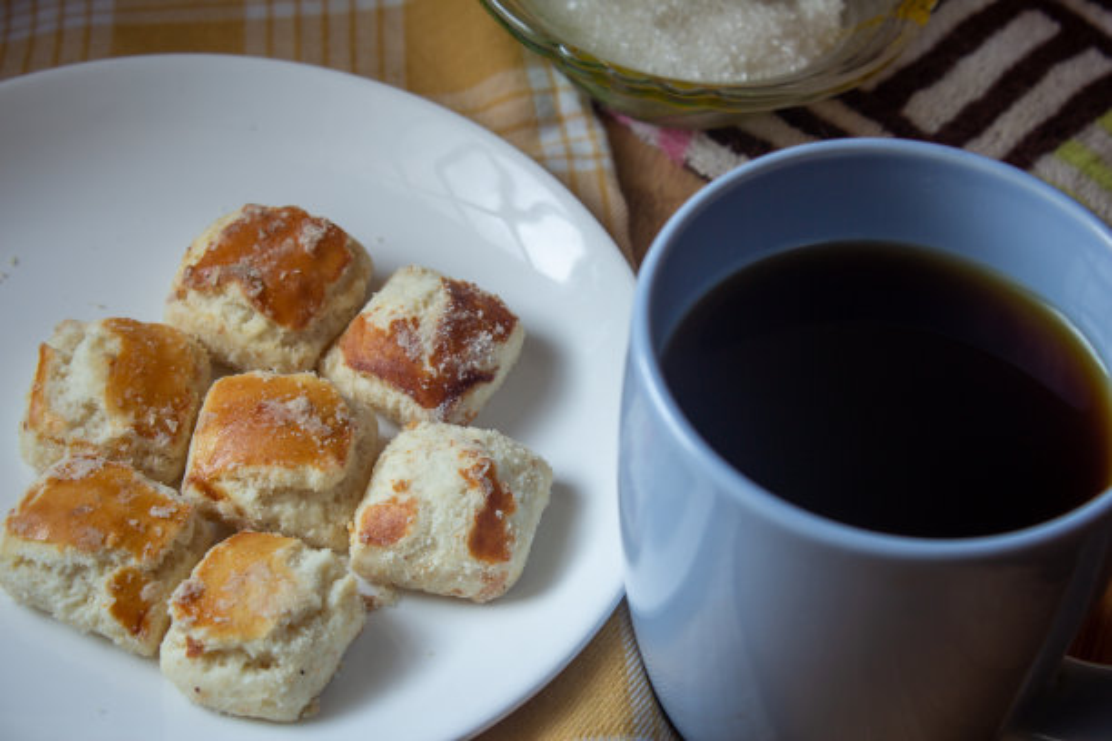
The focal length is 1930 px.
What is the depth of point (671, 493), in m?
0.306
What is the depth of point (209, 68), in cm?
45.4
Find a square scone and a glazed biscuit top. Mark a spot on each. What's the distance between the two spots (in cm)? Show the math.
Square scone: at (269, 287), depth ≈ 40.6 cm
Glazed biscuit top: at (431, 342), depth ≈ 40.1 cm
Offset across the image ≈ 3.6 cm
Depth offset = 40.6 - 40.1 = 0.5 cm
Straight-line distance = √(offset across the image² + depth offset²) = √(3.6² + 0.5²) = 3.6 cm
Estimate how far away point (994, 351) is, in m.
0.330
